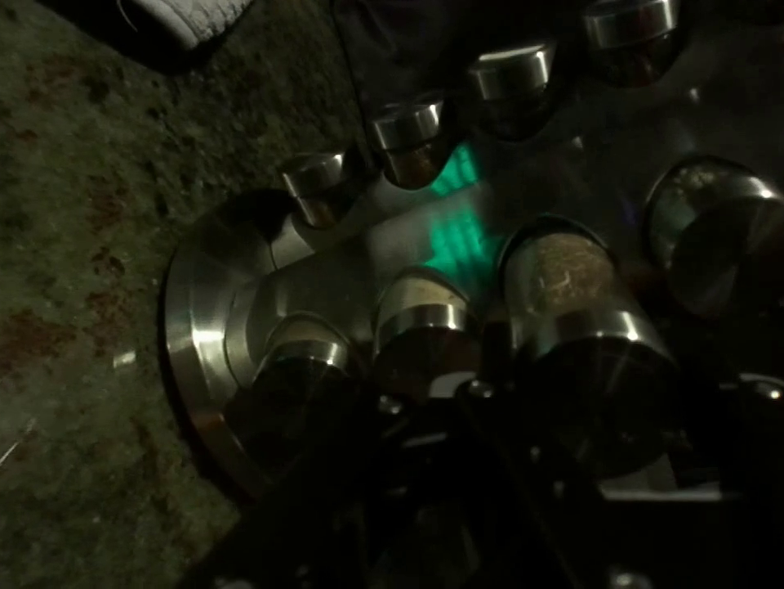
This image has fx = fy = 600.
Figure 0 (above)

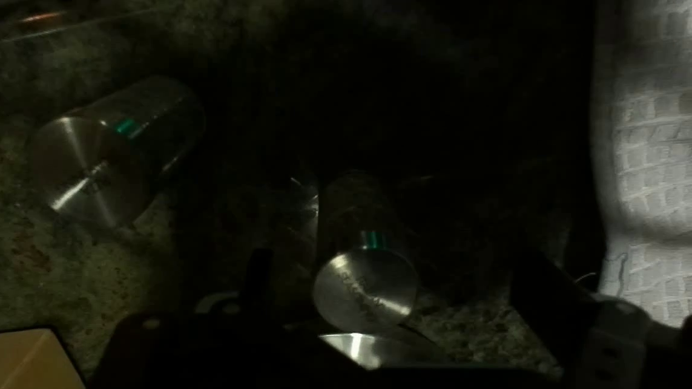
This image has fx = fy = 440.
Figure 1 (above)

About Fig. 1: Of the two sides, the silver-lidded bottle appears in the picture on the left.
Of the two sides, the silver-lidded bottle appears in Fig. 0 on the right.
